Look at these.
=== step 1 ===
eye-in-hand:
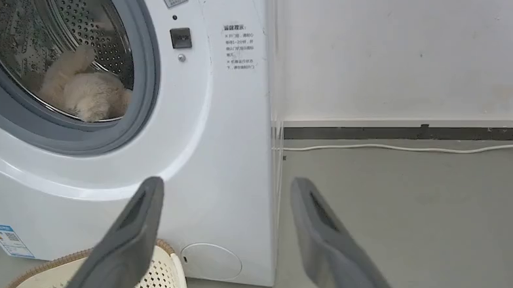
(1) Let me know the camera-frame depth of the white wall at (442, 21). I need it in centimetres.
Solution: Looks like 83.8 cm.
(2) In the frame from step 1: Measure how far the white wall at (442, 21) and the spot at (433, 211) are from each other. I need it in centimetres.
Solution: Looks like 44.3 cm.
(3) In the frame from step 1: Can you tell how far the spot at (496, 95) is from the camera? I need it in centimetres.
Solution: It's 90.8 cm away.
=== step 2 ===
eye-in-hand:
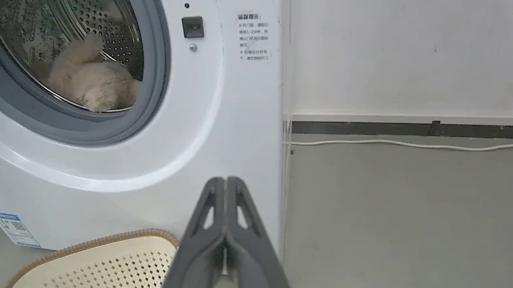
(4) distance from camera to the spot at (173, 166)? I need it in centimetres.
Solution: Its depth is about 48.6 cm.
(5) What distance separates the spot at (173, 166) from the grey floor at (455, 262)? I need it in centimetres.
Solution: My estimate is 60.3 cm.
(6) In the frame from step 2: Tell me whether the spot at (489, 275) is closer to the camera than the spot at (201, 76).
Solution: no
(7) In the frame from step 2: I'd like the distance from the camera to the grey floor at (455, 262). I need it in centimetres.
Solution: 66.9 cm from the camera.
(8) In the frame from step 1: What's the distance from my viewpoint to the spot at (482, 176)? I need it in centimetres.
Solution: The spot at (482, 176) sits about 86.9 cm away.
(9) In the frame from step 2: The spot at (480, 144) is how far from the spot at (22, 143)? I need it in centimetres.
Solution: It's about 108.4 cm.
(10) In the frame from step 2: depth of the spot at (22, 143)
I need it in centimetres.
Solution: Maybe 52.2 cm.
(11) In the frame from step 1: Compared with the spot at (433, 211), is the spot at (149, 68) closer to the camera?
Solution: yes
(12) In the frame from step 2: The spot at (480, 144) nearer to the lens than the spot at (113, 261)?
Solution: no
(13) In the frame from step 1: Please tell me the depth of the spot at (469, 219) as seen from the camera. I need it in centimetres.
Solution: 76.2 cm, roughly.
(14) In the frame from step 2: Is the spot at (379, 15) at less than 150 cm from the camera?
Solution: yes
